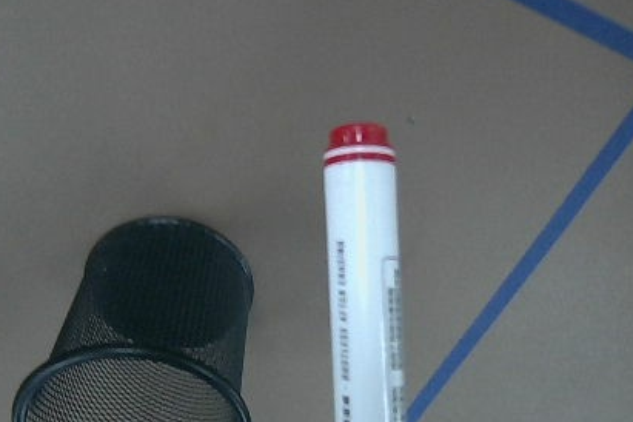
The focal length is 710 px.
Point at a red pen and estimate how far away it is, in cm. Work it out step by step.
Position in the image: (364, 371)
Edge pixels: (335, 386), (404, 383)
Apparent size = √((404 − 335)² + (386 − 383)²) = 69 px
True size ≈ 1.3 cm
Distance from the camera = focal length × true size ÷ apparent size = 710 × 1.3 ÷ 69 = 13.4 cm
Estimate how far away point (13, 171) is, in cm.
31.8
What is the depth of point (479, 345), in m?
0.391
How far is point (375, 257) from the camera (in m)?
0.130
